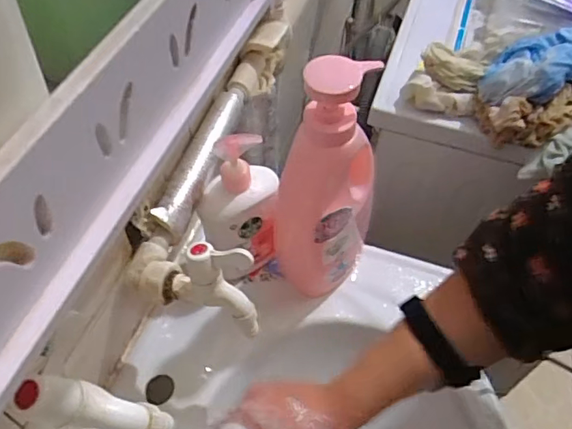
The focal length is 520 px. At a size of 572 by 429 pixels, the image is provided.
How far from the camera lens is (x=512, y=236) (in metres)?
0.381

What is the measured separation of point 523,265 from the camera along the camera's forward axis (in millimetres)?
384

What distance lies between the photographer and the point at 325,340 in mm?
591

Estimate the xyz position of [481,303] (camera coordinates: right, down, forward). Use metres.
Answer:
(0.159, 0.072, 0.425)

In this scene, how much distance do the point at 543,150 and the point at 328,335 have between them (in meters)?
0.357

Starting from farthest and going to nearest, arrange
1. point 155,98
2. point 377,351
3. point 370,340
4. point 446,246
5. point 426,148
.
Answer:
point 446,246, point 426,148, point 370,340, point 377,351, point 155,98

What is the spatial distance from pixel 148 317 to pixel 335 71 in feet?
1.128

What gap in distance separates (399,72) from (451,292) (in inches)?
18.21

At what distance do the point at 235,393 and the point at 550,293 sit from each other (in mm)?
327

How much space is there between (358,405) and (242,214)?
22.0 centimetres

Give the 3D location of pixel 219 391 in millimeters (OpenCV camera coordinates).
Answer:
(-70, 186, 549)

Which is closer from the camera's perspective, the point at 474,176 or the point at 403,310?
the point at 403,310

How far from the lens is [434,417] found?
2.141 feet

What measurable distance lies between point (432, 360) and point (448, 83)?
1.307ft

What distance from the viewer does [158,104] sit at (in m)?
0.213

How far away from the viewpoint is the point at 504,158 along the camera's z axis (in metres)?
0.695

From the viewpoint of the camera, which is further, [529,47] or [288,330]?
[529,47]

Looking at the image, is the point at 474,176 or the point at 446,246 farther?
the point at 446,246

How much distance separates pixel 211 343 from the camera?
58.7 cm

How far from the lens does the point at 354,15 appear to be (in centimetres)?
143.2

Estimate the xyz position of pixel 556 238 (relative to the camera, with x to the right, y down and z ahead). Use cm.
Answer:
(18.3, 1.6, 35.5)

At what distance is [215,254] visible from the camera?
0.433 metres

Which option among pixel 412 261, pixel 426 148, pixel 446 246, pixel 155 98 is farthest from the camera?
pixel 446 246
